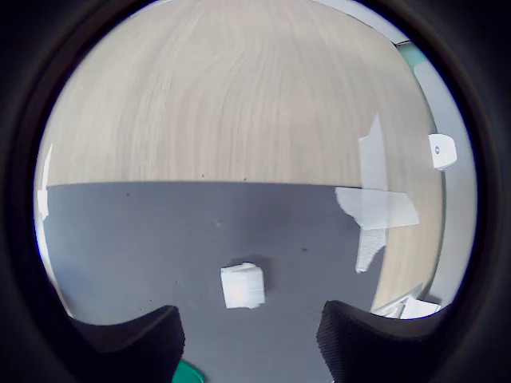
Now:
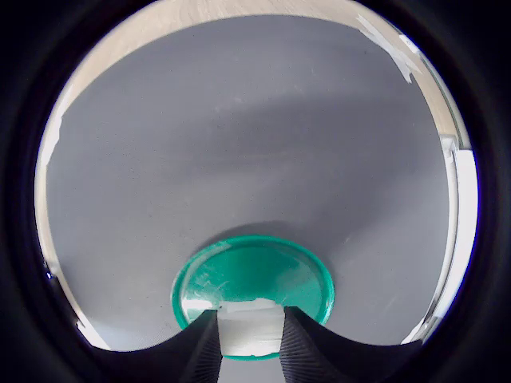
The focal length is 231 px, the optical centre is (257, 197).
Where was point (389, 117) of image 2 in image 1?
[279, 321]
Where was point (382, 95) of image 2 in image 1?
[284, 303]
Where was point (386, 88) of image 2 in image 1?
[299, 293]
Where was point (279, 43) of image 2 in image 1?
[187, 247]
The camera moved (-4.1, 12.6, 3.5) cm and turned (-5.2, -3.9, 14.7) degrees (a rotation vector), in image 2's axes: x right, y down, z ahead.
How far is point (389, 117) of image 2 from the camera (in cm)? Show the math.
In image 1: (279, 321)
Lens distortion: too large to triangulate
Depth ≈ 11.3 cm
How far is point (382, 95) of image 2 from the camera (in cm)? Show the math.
In image 1: (284, 303)
Lens distortion: too large to triangulate
Depth ≈ 11.2 cm
